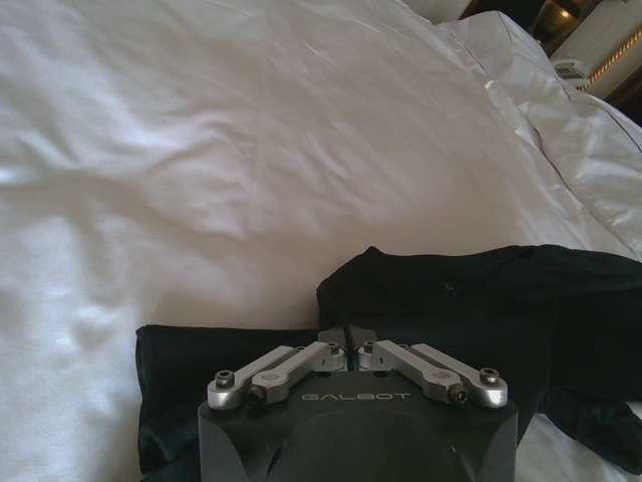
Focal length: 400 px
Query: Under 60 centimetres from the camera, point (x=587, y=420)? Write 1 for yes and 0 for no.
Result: 1
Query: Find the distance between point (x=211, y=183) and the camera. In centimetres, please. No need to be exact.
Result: 32 centimetres
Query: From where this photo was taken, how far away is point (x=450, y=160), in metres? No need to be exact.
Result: 0.61 metres
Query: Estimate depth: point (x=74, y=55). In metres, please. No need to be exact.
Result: 0.34 metres
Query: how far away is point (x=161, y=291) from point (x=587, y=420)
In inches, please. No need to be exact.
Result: 14 inches
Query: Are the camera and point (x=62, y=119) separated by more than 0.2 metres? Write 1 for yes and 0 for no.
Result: 1
